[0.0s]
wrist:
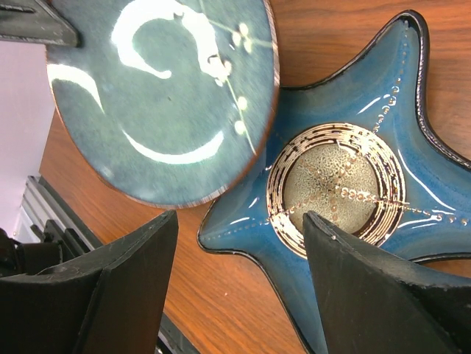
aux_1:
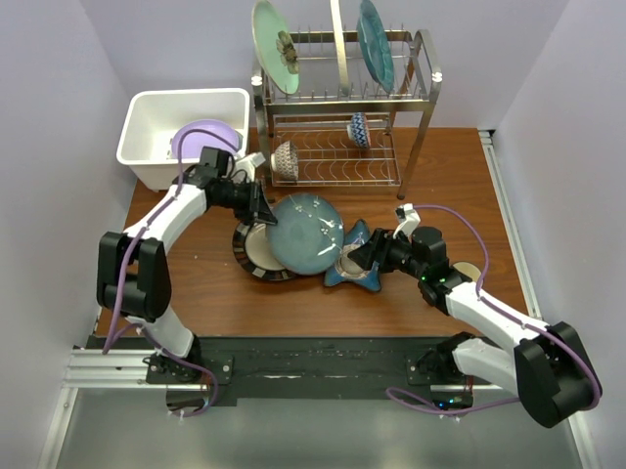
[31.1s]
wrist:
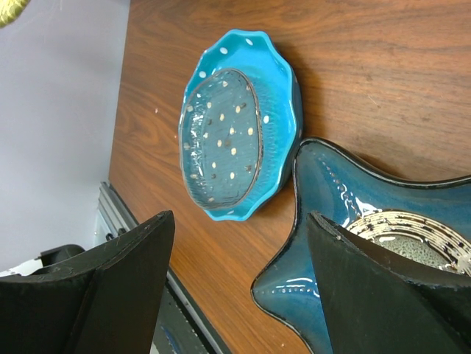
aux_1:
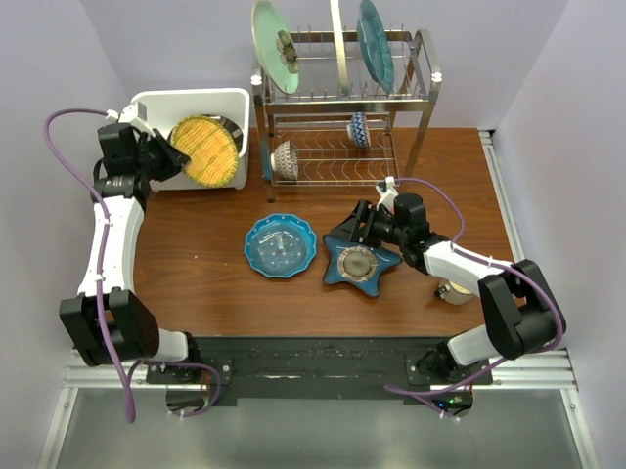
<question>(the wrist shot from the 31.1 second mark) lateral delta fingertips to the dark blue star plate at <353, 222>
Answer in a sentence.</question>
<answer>With respect to the gripper tips, the lateral displacement of the dark blue star plate at <353, 222> is 8.3 centimetres right.</answer>
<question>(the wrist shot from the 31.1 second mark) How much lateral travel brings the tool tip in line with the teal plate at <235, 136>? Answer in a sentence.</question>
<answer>In the left-right direction, the teal plate at <235, 136> is displaced from the claw by 0.5 centimetres left.</answer>
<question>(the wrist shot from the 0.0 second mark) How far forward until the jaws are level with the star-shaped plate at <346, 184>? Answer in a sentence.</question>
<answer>The forward distance from the fingertips along the tool axis to the star-shaped plate at <346, 184> is 5.0 centimetres.</answer>
